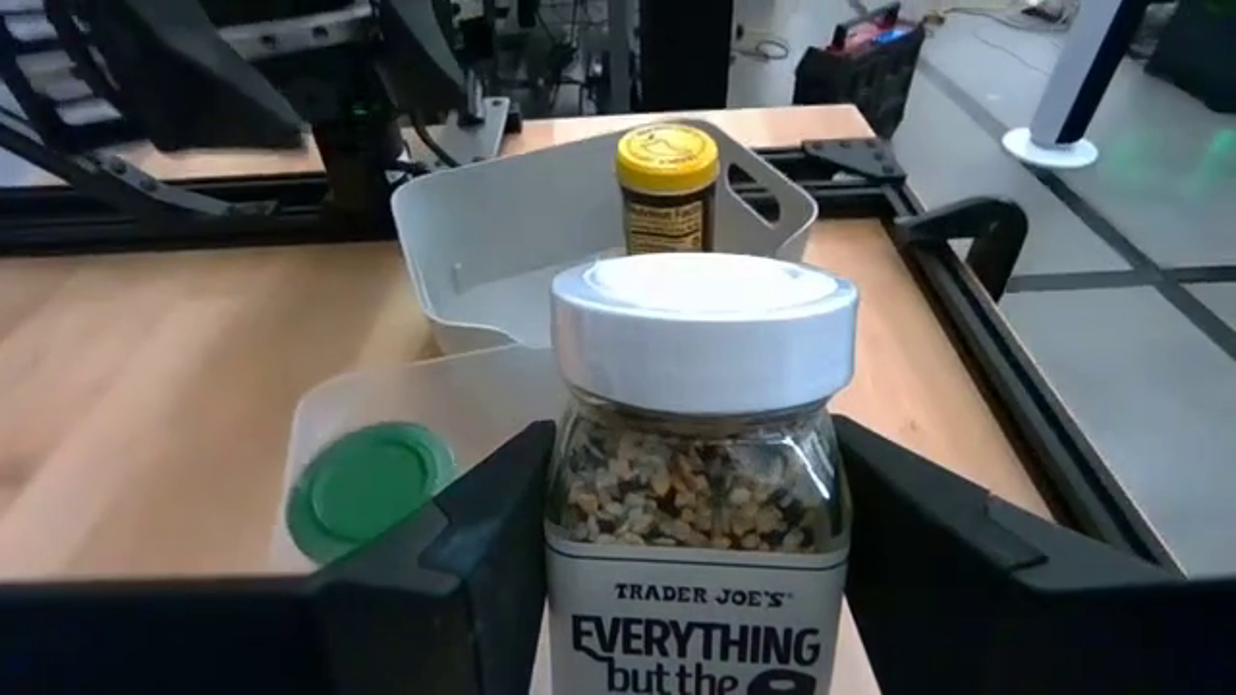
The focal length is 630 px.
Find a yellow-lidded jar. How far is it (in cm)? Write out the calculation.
Position in the image: (667, 166)
Endpoints: (623, 190), (716, 185)
Span in the image = √((716 − 623)² + (190 − 185)²) = 93 px
Actual span ≈ 4.5 cm
Distance = focal length × actual span ÷ span in the image = 630 × 4.5 ÷ 93 = 30.5 cm
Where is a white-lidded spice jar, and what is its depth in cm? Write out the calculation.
Position in the image: (698, 500)
Endpoints: (551, 470), (842, 480)
Span in the image = √((842 − 551)² + (480 − 470)²) = 291 px
Actual span ≈ 3.9 cm
Distance = focal length × actual span ÷ span in the image = 630 × 3.9 ÷ 291 = 8.4 cm
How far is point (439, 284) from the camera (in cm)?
38.8
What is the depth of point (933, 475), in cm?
7.9
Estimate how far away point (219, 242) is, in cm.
45.9
